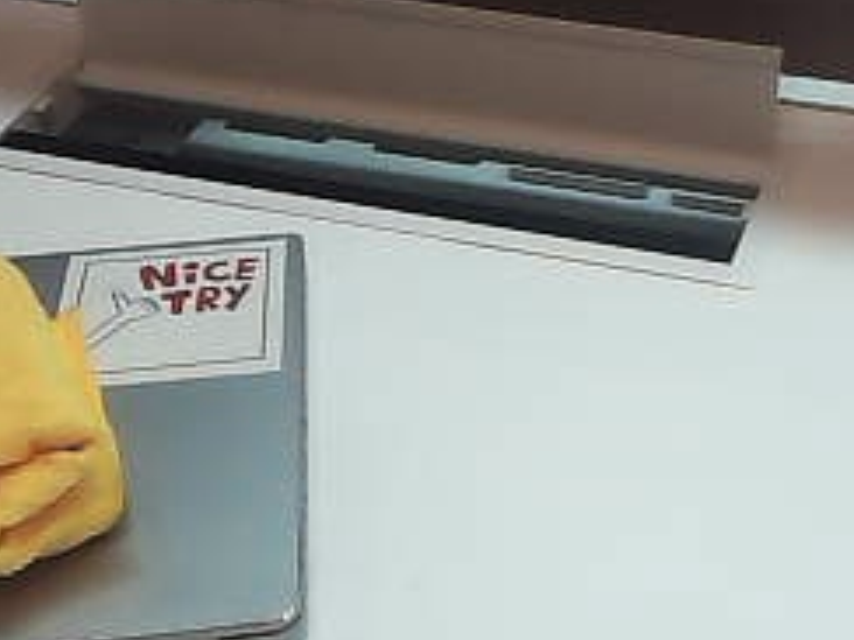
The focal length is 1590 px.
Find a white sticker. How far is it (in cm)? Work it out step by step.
Position in the image: (187, 309)
Endpoints: (83, 319), (282, 305)
Size in pixels = √((282 − 83)² + (319 − 305)²) = 199 px
Actual size ≈ 8.0 cm
Distance from the camera = focal length × actual size ÷ size in pixels = 1590 × 8.0 ÷ 199 = 63.9 cm
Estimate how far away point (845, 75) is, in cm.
77.0
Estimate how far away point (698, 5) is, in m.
0.766
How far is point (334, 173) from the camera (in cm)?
76.6
